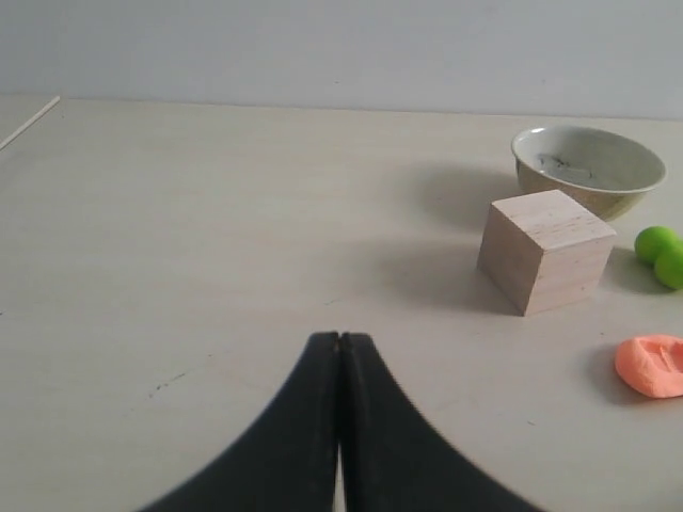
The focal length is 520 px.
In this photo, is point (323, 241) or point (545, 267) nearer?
point (545, 267)

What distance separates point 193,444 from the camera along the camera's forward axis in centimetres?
28.8

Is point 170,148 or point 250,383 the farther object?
point 170,148

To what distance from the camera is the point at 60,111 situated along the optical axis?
63.4 centimetres

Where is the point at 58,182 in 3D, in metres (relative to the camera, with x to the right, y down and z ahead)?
(-0.267, -0.047, 0.503)

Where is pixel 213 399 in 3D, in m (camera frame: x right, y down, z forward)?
(-0.074, 0.098, 0.311)

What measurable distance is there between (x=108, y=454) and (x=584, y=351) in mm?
294

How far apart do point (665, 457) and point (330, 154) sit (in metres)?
0.394

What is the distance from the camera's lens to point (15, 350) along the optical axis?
33.7 centimetres

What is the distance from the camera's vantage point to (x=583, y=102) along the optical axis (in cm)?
66.0

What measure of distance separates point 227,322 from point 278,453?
0.300 m

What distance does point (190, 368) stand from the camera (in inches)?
12.92

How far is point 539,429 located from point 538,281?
3.84 inches

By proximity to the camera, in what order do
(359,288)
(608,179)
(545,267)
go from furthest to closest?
(608,179), (359,288), (545,267)

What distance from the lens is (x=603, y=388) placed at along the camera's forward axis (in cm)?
32.5

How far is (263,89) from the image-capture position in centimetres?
65.7

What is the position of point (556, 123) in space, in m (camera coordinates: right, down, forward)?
(0.267, -0.134, 0.652)

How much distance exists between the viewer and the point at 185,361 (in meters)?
0.334

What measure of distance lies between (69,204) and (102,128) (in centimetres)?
15.9

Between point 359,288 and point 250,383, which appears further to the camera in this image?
point 359,288

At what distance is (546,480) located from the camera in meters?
0.277

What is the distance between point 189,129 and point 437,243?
0.329 m

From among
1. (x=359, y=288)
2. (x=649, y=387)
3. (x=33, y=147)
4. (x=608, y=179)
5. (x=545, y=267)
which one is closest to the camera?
(x=649, y=387)
